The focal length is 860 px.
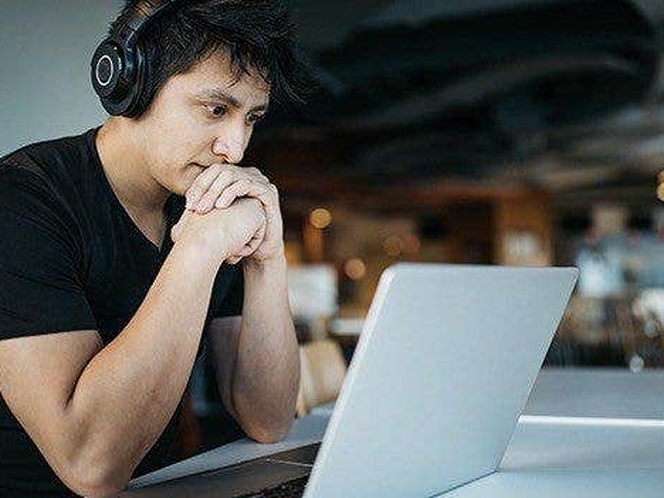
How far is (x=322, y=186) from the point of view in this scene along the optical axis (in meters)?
13.7

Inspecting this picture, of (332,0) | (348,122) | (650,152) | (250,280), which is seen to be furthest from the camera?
(650,152)

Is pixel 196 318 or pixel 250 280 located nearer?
pixel 196 318

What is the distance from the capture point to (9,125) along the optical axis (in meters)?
2.93

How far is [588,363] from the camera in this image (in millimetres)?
8731

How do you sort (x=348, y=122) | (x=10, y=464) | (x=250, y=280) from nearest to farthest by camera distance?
(x=10, y=464)
(x=250, y=280)
(x=348, y=122)

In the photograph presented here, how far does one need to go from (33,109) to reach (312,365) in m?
1.42

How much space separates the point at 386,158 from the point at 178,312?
10721mm

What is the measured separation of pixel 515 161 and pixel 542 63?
17.4ft

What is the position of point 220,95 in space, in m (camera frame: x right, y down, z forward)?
(-0.17, -0.23, 1.29)

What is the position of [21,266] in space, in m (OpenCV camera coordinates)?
(-0.41, 0.02, 1.14)

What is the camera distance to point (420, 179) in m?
13.8

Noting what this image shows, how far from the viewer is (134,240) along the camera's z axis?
4.56 feet

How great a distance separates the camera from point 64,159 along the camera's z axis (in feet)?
4.44

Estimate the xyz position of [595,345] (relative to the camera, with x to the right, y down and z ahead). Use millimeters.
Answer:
(2821, 1034, 9173)

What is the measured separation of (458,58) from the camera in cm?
681

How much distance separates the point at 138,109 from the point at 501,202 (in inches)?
627

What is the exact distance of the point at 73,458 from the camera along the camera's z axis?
3.48 feet

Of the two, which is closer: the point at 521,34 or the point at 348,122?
the point at 521,34

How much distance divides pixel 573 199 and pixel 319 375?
15.9m

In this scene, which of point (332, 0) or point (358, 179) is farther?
point (358, 179)

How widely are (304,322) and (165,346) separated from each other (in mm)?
8448

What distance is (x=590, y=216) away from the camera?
17959 mm
